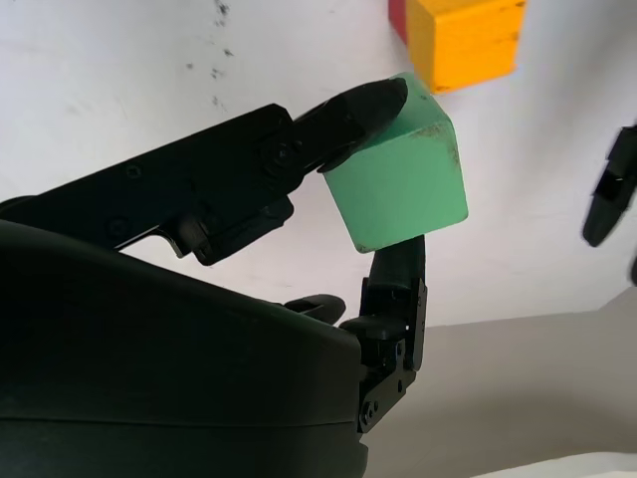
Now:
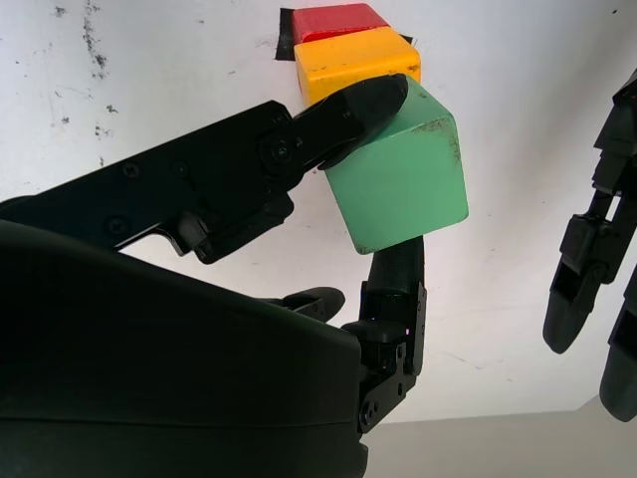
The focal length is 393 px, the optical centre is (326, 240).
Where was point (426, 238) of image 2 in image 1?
[482, 157]
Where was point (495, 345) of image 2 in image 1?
[532, 255]
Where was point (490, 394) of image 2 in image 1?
[522, 302]
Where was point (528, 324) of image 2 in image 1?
[564, 235]
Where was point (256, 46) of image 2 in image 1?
out of view
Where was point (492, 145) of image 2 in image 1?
[551, 66]
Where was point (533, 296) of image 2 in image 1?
[573, 208]
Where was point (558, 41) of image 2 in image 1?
out of view
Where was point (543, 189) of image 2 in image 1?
[594, 105]
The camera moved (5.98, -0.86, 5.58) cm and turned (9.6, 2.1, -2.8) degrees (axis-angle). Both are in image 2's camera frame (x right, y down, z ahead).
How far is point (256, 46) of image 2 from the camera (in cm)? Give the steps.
Match in image 1: out of view, so can't triangulate
Estimated depth ≈ 23.8 cm
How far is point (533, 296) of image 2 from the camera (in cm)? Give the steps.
Match in image 1: (573, 208)
Lens distortion: small
With the camera's turn undone = (573, 208) rotated by (-9.6, -2.1, 2.8) degrees = (554, 286)
Shift in x = 554 - 533 = 21 px
Pixels from centre = 554 - 326 = 228 px
Depth = (focal length * move right - pixels from centre * move ahead) / shift = (393 * 5.98 - 228 * 5.58) / 21 = (2350.14 - 1272.24) / 21 = 1077.9 / 21 = 51.3 cm
